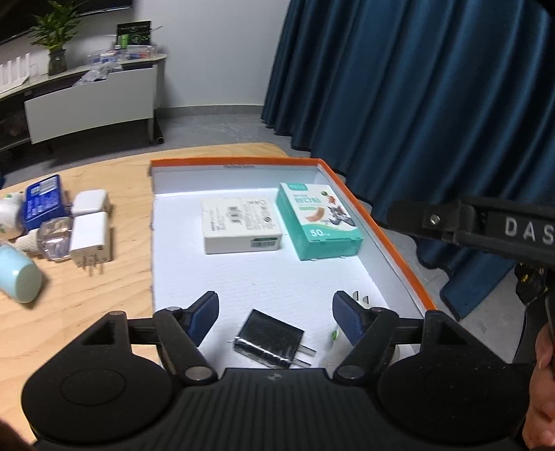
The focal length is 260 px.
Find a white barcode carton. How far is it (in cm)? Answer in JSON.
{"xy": [234, 224], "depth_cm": 24.6}
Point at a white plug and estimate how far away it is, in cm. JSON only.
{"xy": [89, 246], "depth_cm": 19.3}
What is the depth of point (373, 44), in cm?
79.8
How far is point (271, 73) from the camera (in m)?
1.336
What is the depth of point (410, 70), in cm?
71.4
